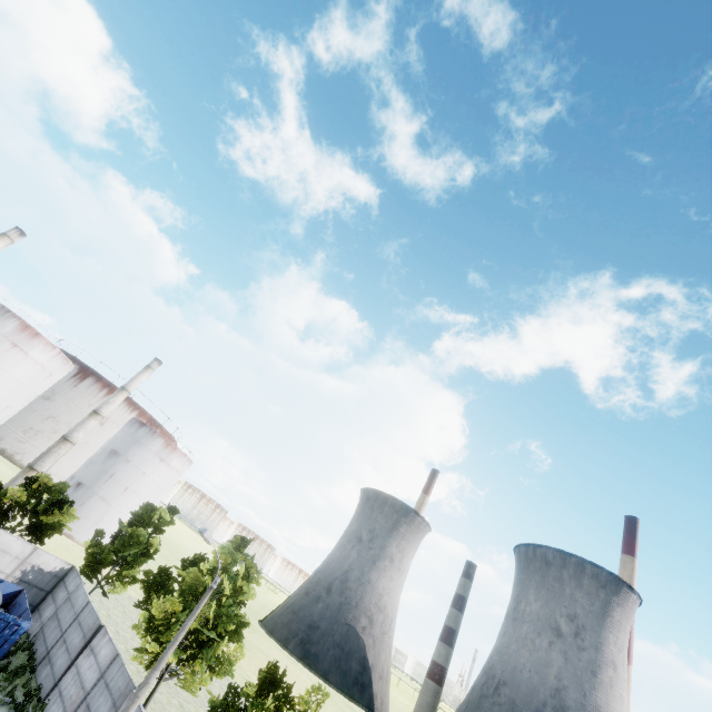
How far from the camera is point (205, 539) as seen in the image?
651 inches

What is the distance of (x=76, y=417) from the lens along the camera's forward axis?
7975cm

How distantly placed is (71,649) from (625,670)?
91.4 meters

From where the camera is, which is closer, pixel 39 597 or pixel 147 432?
pixel 39 597

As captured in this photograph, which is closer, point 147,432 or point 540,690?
point 147,432

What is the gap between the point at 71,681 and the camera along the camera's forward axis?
18.3 meters

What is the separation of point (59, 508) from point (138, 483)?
30.9m

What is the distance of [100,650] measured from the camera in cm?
1889

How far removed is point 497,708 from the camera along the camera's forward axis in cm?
6234

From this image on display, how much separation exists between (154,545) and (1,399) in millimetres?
34059

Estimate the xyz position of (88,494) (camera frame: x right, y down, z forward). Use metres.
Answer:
(-39.01, 20.19, 51.91)

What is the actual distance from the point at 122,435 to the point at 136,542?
117 ft

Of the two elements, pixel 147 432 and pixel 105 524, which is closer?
pixel 105 524

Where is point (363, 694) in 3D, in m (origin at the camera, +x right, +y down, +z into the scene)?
(1.58, 74.04, 77.81)

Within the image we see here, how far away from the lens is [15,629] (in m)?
18.5

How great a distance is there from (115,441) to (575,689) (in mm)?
88148

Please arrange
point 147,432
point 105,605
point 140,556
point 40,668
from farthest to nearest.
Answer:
point 147,432
point 105,605
point 140,556
point 40,668

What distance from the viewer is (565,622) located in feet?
224

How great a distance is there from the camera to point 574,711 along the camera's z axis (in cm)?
5906

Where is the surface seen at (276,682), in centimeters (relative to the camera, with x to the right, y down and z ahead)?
(-376, 1543, 1683)

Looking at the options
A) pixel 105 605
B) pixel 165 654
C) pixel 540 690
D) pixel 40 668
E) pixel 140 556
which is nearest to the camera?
pixel 165 654

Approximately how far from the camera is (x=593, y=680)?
62.2 m

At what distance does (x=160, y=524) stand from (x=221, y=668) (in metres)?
13.9
